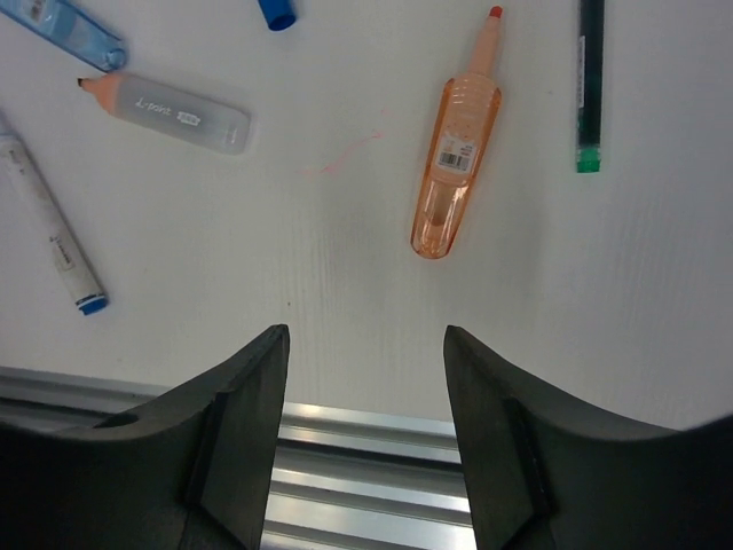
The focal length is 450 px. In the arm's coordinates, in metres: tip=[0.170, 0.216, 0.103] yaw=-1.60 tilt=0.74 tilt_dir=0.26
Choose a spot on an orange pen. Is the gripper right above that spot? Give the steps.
Orange pen: at (457, 177)
Going straight down, the gripper lands at: (412, 288)
Offset right in the picture ~ 0.023 m
Offset up in the picture ~ 0.057 m
Picture right, in the arm's axes = (cos(yaw), sin(yaw)) = (cos(-1.60), sin(-1.60)) = (-0.029, -1.000)
Picture up, in the arm's axes = (-sin(yaw), cos(yaw)) = (1.000, -0.029)
Move = offset right * picture right + offset up * picture up = 0.023 * (-0.029, -1.000) + 0.057 * (1.000, -0.029) = (0.056, -0.025) m
Goal = tip + move = (0.170, 0.216) + (0.056, -0.025) = (0.226, 0.191) m
Distance to move = sqrt(0.056**2 + (-0.025)**2) = 0.061 m
Lined up (within 0.02 m)? 0.061 >= 0.02, so no
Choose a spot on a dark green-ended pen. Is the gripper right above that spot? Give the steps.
Dark green-ended pen: at (590, 86)
Going straight down, the gripper lands at: (412, 288)
Offset right in the picture ~ 0.079 m
Offset up in the picture ~ 0.095 m
Picture right, in the arm's axes = (cos(yaw), sin(yaw)) = (cos(-1.60), sin(-1.60)) = (-0.029, -1.000)
Picture up, in the arm's axes = (-sin(yaw), cos(yaw)) = (1.000, -0.029)
Move = offset right * picture right + offset up * picture up = 0.079 * (-0.029, -1.000) + 0.095 * (1.000, -0.029) = (0.093, -0.082) m
Goal = tip + move = (0.170, 0.216) + (0.093, -0.082) = (0.263, 0.134) m
Distance to move = sqrt(0.093**2 + (-0.082)**2) = 0.124 m
Lined up (within 0.02 m)? 0.124 >= 0.02, so no
